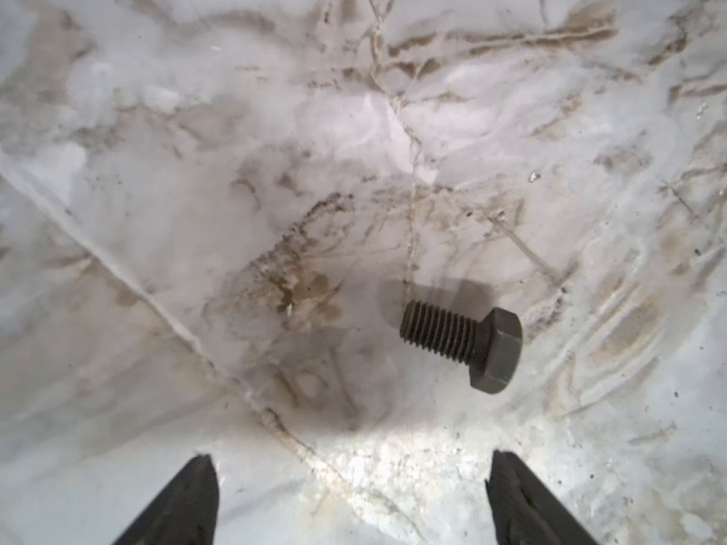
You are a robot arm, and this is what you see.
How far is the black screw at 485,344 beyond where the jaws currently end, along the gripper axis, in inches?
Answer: Roughly 1.3 in.
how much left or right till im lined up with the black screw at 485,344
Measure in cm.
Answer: For the black screw at 485,344: 3.9 cm to the right.
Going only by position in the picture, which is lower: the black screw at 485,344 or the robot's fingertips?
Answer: In the picture, the robot's fingertips appear lower than the black screw at 485,344.
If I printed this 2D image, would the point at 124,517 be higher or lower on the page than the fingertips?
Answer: In the 2D image, the point at 124,517 appears lower than the fingertips.
